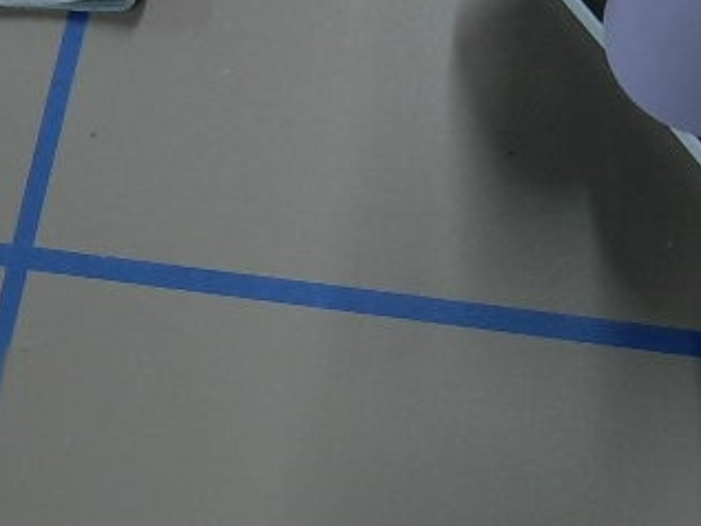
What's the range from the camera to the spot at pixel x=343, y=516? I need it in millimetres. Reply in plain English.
The distance from the camera to the spot at pixel x=343, y=516 is 392 millimetres.
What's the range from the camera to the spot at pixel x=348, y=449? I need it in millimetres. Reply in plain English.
The distance from the camera to the spot at pixel x=348, y=449 is 397 millimetres.
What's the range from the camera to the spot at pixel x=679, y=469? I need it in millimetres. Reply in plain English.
The distance from the camera to the spot at pixel x=679, y=469 is 369 millimetres.
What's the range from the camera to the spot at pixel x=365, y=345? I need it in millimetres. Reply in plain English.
The distance from the camera to the spot at pixel x=365, y=345 is 405 millimetres.
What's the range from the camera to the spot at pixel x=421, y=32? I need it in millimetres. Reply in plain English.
The distance from the camera to the spot at pixel x=421, y=32 is 431 millimetres.
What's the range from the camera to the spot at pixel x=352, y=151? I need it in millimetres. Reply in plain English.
The distance from the camera to the spot at pixel x=352, y=151 is 425 millimetres.
